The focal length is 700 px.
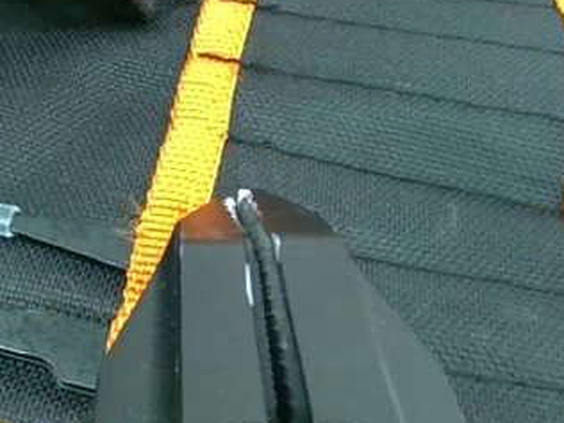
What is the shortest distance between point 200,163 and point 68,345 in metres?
0.037

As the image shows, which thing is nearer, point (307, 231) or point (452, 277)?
point (307, 231)

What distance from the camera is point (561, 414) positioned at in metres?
0.100

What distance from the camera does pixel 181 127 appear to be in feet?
0.392

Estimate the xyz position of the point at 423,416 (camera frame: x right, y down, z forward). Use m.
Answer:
(0.012, 0.018, 0.064)

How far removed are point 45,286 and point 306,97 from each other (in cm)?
5.6

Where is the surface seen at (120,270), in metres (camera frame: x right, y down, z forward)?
(-0.024, 0.009, 0.105)

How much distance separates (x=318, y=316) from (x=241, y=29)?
0.078 m

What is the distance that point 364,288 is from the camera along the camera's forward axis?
75mm

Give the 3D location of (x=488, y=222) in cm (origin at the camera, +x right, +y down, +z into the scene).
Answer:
(3.2, 0.1, 11.8)

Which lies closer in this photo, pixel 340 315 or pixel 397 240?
pixel 340 315

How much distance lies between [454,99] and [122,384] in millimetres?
89

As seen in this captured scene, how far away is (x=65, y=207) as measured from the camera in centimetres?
11.1

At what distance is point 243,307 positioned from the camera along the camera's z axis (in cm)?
6.8

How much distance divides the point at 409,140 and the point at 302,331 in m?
0.064

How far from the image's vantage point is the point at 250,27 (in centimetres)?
13.3

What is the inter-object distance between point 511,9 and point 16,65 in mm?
98

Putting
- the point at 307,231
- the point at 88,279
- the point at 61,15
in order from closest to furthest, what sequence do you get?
the point at 307,231
the point at 88,279
the point at 61,15

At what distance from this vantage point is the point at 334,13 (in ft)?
0.457

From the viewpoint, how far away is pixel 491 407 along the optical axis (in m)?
0.100

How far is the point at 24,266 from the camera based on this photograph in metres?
0.104

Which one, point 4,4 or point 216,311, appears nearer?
point 216,311

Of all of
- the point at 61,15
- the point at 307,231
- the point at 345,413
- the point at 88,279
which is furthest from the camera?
the point at 61,15
